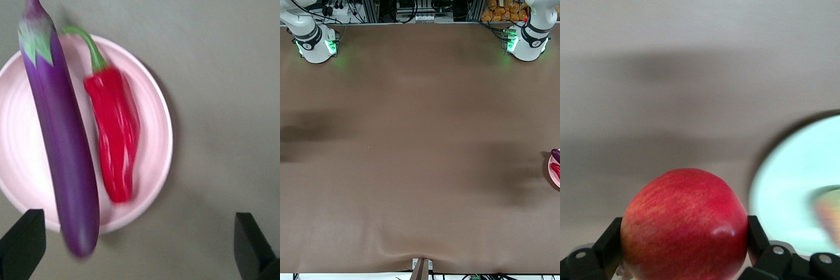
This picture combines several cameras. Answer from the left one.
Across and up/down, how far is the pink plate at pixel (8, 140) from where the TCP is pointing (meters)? Shift 0.153 m left and 0.013 m up.
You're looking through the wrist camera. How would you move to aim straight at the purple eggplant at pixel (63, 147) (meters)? About 0.077 m left and 0.017 m up.
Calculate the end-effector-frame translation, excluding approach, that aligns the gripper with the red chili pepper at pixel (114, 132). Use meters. You'd go 0.033 m left and 0.029 m up.
